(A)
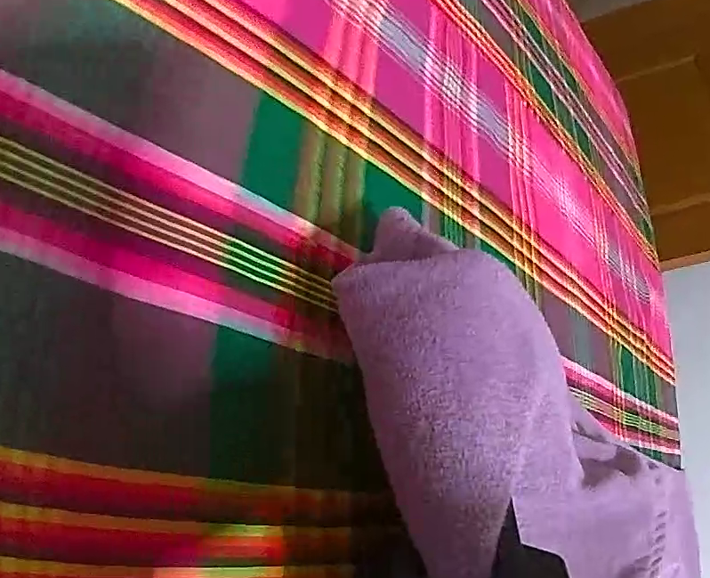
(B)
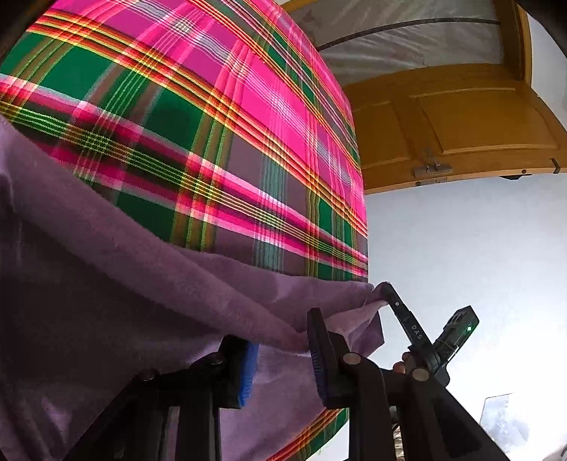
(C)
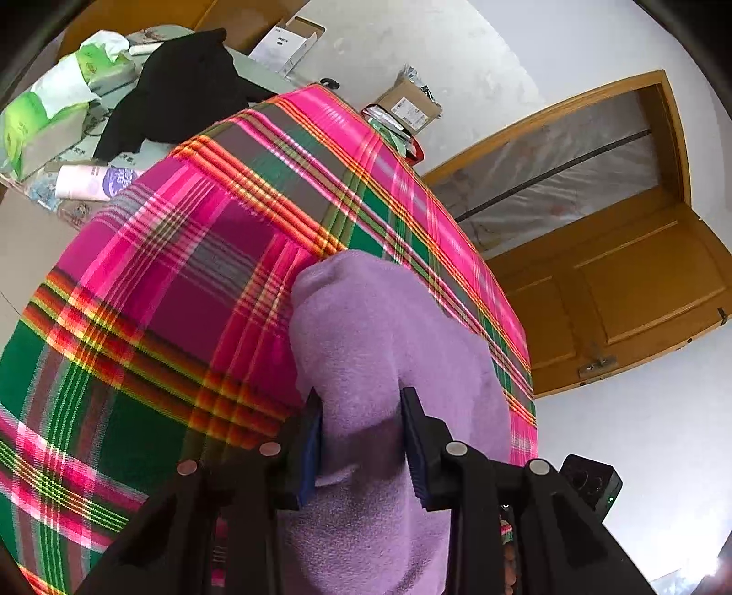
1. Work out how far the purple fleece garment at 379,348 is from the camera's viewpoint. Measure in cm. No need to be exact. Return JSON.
{"answer_cm": 12}
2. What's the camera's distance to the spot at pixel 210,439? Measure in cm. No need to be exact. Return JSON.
{"answer_cm": 10}
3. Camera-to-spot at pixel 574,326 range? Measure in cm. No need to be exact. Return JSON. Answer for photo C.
{"answer_cm": 100}
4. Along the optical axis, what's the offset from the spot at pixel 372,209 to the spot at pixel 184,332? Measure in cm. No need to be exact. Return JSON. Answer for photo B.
{"answer_cm": -116}
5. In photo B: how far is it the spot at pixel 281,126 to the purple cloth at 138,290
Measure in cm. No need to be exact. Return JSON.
{"answer_cm": 20}
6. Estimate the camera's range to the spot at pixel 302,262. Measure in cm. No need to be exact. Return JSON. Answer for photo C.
{"answer_cm": 17}
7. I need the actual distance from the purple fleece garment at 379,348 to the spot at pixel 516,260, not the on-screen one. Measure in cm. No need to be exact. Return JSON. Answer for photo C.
{"answer_cm": 179}
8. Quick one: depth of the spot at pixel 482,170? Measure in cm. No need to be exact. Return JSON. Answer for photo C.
{"answer_cm": 129}
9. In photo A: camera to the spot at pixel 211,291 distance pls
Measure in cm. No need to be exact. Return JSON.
{"answer_cm": 14}
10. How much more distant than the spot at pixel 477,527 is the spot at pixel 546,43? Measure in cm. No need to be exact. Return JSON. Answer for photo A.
{"answer_cm": 34}
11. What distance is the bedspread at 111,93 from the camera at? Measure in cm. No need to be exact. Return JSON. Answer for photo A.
{"answer_cm": 13}
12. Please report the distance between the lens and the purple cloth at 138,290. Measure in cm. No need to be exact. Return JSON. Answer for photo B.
{"answer_cm": 8}
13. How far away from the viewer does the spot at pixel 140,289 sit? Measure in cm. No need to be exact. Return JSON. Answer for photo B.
{"answer_cm": 8}
